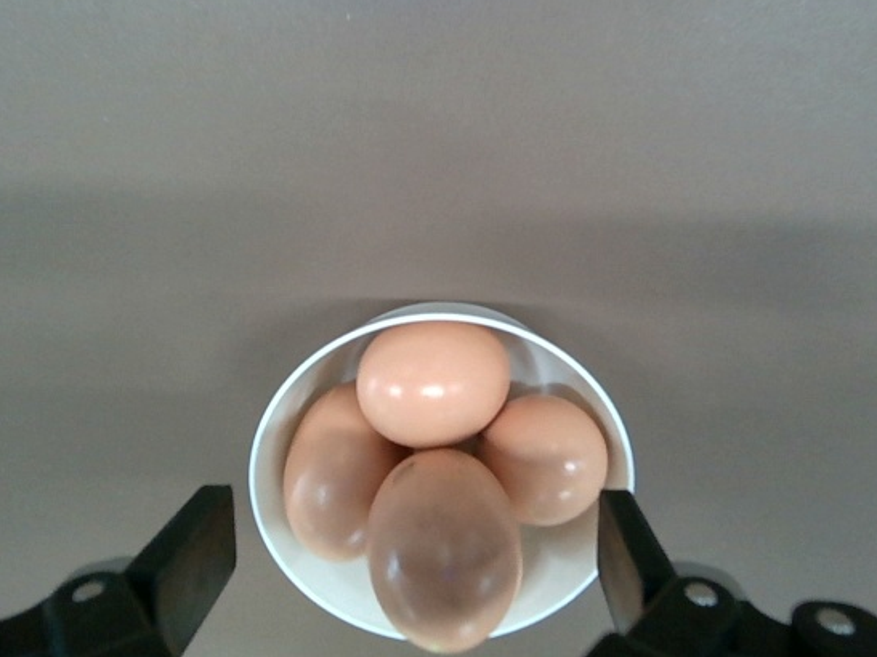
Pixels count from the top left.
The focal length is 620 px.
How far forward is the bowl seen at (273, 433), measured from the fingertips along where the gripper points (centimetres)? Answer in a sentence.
Counting only the direction the gripper points, the bowl seen at (273, 433) is ahead of the jaw tips by 3.4 centimetres.
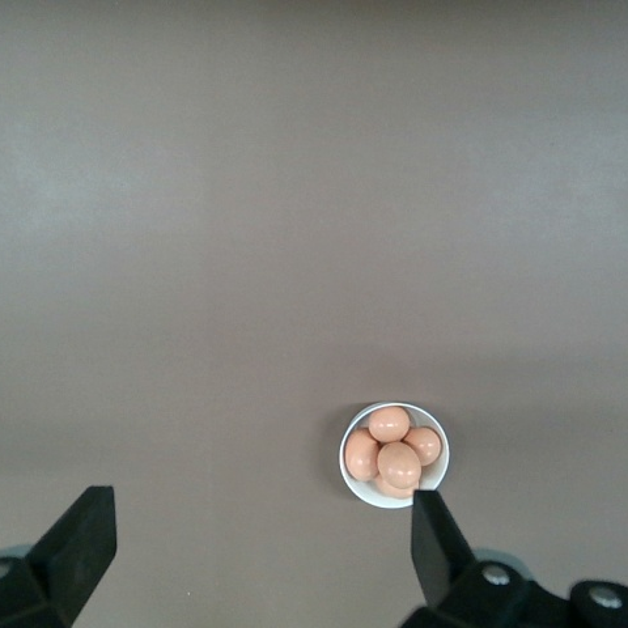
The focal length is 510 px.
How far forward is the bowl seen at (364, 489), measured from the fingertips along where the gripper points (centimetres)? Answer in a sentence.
Counting only the direction the gripper points, the bowl seen at (364, 489) is ahead of the jaw tips by 36.9 centimetres.
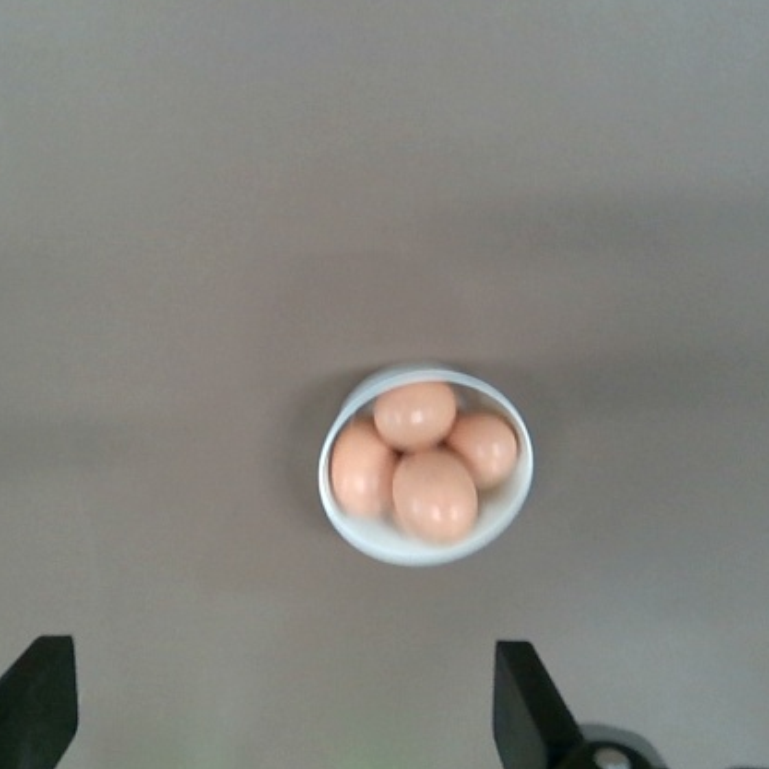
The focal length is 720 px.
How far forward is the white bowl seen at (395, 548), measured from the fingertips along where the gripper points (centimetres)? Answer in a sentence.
Counting only the direction the gripper points, the white bowl seen at (395, 548) is ahead of the jaw tips by 24.2 centimetres.
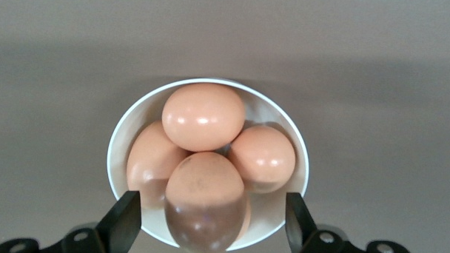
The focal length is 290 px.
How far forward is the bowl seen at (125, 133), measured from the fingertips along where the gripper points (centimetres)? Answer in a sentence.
Counting only the direction the gripper points, the bowl seen at (125, 133) is ahead of the jaw tips by 1.6 centimetres.
